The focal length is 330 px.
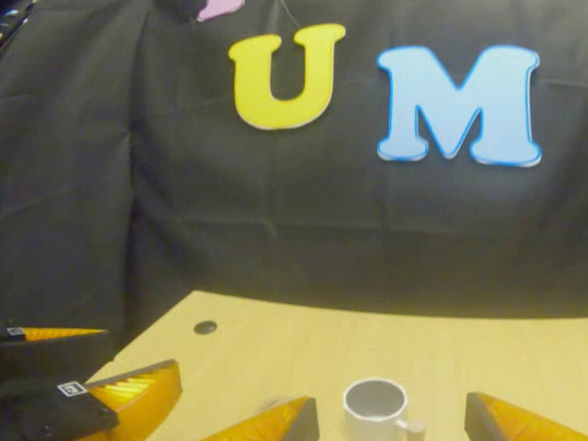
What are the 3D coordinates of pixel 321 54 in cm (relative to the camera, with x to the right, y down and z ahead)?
(3.2, -43.8, 66.5)

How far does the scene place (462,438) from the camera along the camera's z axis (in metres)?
0.288

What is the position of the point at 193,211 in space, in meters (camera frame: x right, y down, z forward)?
(-0.292, -0.033, 0.900)

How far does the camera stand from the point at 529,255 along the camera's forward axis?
573 mm

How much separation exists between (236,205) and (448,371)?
657 millimetres

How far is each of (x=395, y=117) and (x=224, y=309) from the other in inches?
24.69

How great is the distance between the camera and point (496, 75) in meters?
0.519

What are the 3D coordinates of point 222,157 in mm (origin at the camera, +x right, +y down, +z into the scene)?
(-193, -186, 822)

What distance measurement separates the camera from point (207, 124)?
814 mm

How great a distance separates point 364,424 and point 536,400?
0.948 ft

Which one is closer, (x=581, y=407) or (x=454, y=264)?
(x=581, y=407)

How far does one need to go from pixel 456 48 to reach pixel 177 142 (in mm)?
754

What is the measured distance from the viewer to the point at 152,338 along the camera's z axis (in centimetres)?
63.3

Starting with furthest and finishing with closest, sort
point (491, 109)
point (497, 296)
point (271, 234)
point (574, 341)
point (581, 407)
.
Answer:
point (271, 234), point (497, 296), point (491, 109), point (574, 341), point (581, 407)

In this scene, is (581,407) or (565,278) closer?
(581,407)

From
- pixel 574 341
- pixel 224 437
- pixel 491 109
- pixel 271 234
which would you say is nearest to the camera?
pixel 224 437

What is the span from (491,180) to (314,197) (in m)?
0.400

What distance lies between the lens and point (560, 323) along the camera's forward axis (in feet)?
1.528

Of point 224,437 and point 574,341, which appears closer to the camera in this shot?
point 224,437

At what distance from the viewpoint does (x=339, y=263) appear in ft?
2.535

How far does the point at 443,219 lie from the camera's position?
64.1cm

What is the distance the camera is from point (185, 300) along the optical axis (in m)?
0.805

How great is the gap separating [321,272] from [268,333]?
0.239 m
